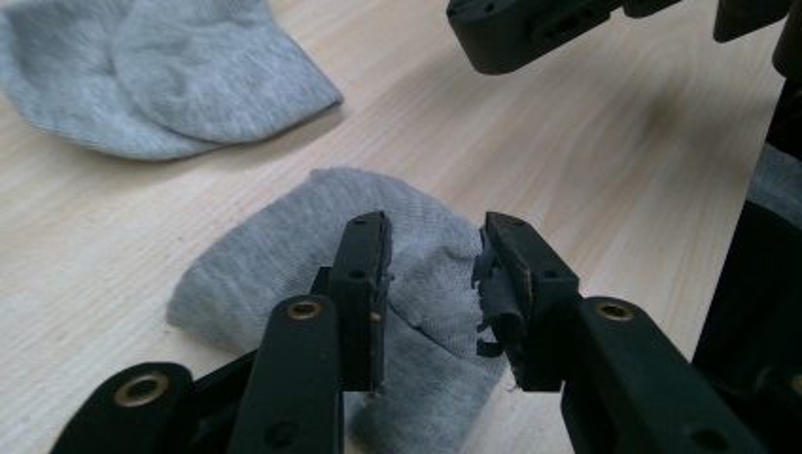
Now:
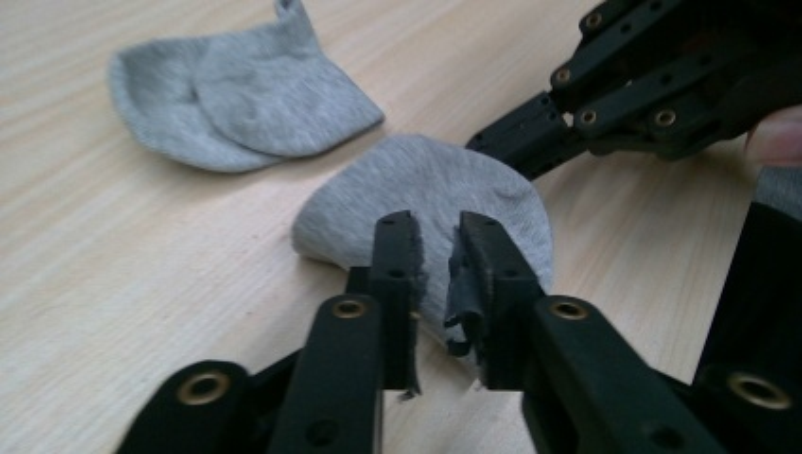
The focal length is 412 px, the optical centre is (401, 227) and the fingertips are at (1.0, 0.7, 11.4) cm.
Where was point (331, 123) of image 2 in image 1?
[278, 105]
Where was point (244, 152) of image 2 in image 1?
[171, 136]
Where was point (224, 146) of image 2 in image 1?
[146, 129]
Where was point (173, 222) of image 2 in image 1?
[79, 219]
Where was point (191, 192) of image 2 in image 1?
[105, 183]
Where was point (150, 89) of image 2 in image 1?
[55, 56]
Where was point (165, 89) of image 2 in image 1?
[76, 57]
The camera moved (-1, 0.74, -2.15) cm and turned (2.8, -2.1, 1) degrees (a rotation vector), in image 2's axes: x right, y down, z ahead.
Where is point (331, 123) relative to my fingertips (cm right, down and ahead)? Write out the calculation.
In image 1: (278, 105)
Lens distortion: small
With the camera's turn undone = (278, 105) rotated by (-2.8, 2.1, -1) degrees = (294, 130)
Disparity in x = 294 - 331 = -37 px
Pixels from centre = 294 - 401 = -107 px
Depth = (focal length * move right - pixels from centre * move ahead) / disparity = (412 * (-1) - (-107) * (-2.15)) / (-37) = (-412 - 230.05) / (-37) = -642.05 / (-37) = 17.4 cm
Right of the camera = (x - centre x) * depth / focal length = (331 - 401) * 17.4 / 412 = -3.0 cm
Down from the camera = (y - centre y) * depth / focal length = (123 - 227) * 17.4 / 412 = -4.4 cm
From the fingertips = (right, down, depth) - fingertips = (-3.0, -4.4, 17.4) - (1.0, 0.7, 11.4) = (-4.0, -5.1, 6.0) cm
Between the fingers? no
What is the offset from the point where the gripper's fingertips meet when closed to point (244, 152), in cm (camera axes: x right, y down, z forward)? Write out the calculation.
In image 1: (171, 136)
Lens distortion: small
With the camera's turn undone = (171, 136) rotated by (-2.8, 2.1, -1) degrees = (191, 162)
Disparity in x = 191 - 244 = -53 px
Pixels from centre = 191 - 401 = -210 px
Depth = (focal length * move right - pixels from centre * move ahead) / disparity = (412 * (-1) - (-210) * (-2.15)) / (-53) = (-412 - 451.5) / (-53) = -863.5 / (-53) = 16.3 cm
Right of the camera = (x - centre x) * depth / focal length = (244 - 401) * 16.3 / 412 = -6.2 cm
Down from the camera = (y - centre y) * depth / focal length = (152 - 227) * 16.3 / 412 = -3.0 cm
From the fingertips = (right, down, depth) - fingertips = (-6.2, -3.0, 16.3) - (1.0, 0.7, 11.4) = (-7.2, -3.7, 4.9) cm
Between the fingers? no
